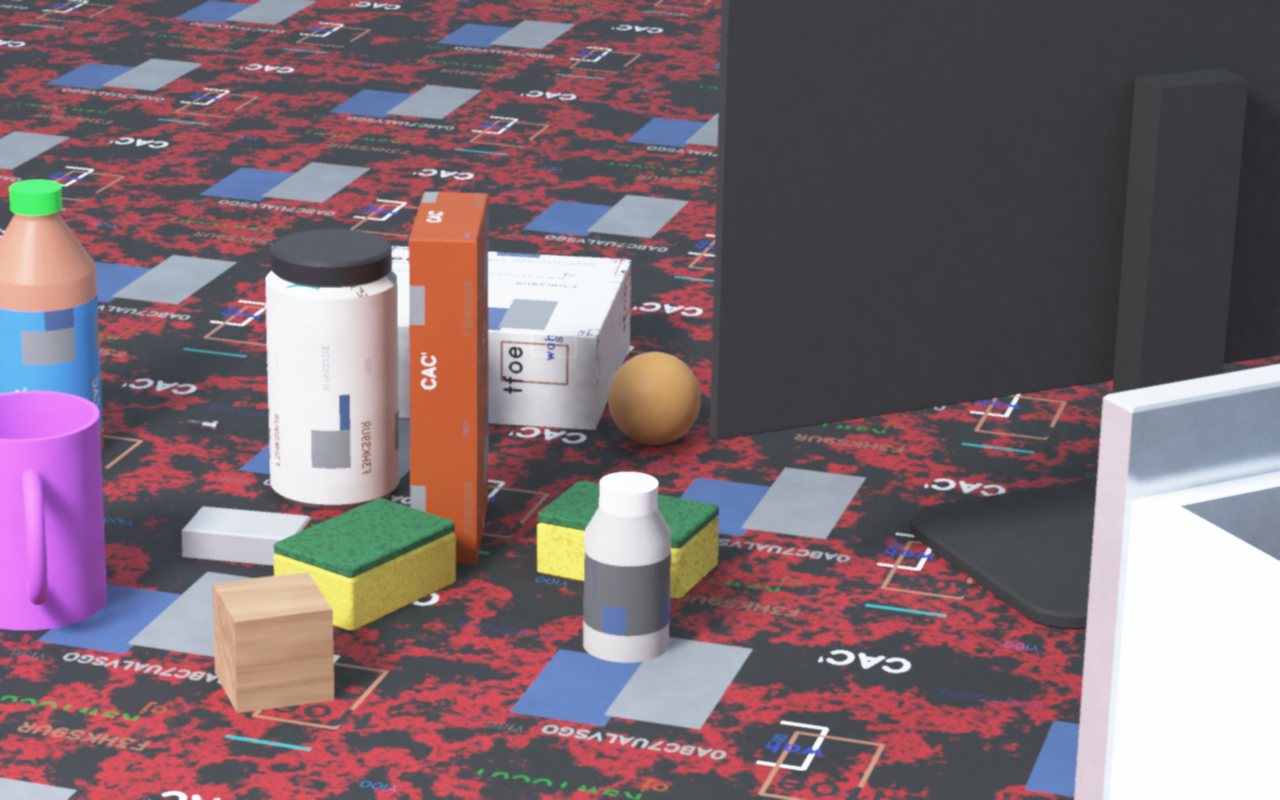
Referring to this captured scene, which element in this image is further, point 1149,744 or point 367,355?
point 367,355

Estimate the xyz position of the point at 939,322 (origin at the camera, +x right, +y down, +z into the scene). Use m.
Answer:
(0.160, -0.041, 1.710)

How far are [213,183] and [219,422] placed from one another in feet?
1.746

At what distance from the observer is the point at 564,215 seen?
2.421m

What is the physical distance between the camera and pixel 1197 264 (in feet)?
5.701

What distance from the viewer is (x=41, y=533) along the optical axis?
1637 mm

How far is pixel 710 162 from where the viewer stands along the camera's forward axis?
256.7 cm

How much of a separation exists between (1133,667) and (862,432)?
1.196 m

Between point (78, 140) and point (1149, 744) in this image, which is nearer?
point (1149, 744)

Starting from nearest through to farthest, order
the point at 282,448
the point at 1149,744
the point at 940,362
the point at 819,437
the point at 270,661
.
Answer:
the point at 1149,744 < the point at 270,661 < the point at 940,362 < the point at 282,448 < the point at 819,437

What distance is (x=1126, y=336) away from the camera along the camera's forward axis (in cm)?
175.2

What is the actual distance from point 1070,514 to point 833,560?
148mm

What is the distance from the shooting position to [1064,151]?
1709mm

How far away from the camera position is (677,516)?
1760mm

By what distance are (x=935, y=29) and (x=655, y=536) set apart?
0.298 m

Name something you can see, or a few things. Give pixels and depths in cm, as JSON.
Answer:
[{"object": "bottle", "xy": [47, 301], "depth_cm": 187.8}, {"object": "box", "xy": [450, 363], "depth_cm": 174.4}]

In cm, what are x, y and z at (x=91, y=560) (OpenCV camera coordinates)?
(-29.1, 8.5, 170.1)

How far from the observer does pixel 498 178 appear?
2512 mm
